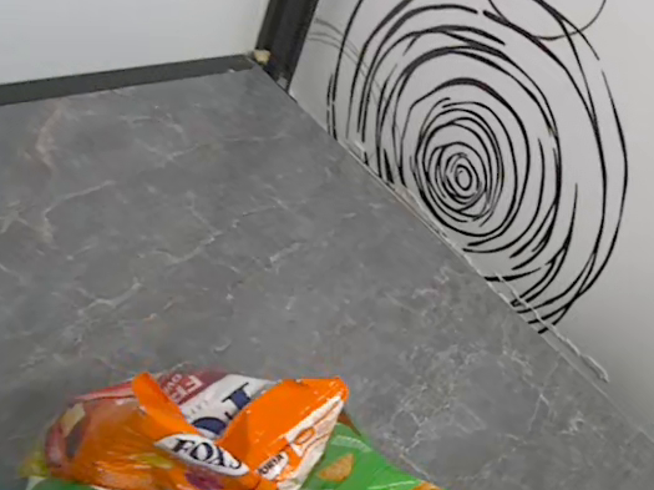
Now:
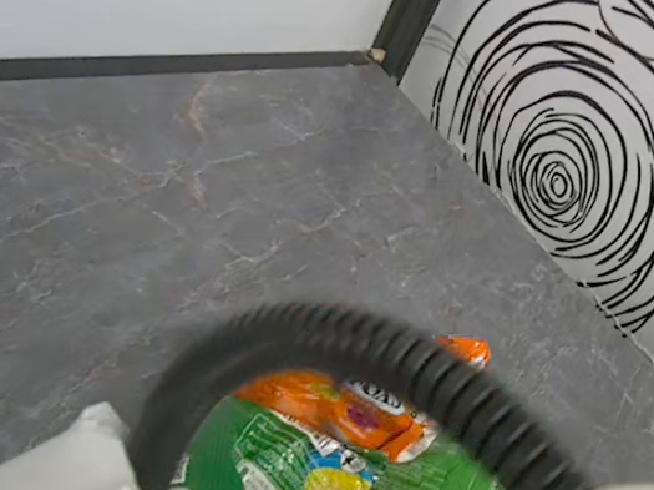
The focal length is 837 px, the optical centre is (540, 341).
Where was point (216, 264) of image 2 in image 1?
[67, 312]
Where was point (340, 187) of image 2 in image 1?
[215, 208]
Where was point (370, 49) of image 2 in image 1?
[253, 51]
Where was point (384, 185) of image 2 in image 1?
[266, 199]
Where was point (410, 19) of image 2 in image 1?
[291, 14]
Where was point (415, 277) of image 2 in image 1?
[301, 297]
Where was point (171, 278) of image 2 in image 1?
[12, 335]
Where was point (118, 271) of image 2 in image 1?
out of view
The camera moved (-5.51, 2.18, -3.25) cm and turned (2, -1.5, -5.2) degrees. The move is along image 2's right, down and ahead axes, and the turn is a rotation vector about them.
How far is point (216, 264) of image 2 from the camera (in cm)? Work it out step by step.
Same point in image 1: (67, 312)
Lens distortion: small
Without the rotation = (67, 312) rotated by (-2, 1.5, 5.2) degrees = (99, 300)
Shift in x = 99 − 216 = -117 px
Pixels from centre = 99 − 540 = -441 px
Depth = (focal length × move right − pixels from centre × move ahead) ÷ shift = (837 × (-5.51) − (-441) × (-3.25)) ÷ (-117) = (-4611.87 − 1433.25) ÷ (-117) = -6045.12 ÷ (-117) = 51.7 cm
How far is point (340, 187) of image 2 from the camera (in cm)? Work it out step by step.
Same point in image 1: (215, 208)
Lens distortion: small, but non-square pixels can throw off triangulation
Estimated depth ≈ 63.5 cm
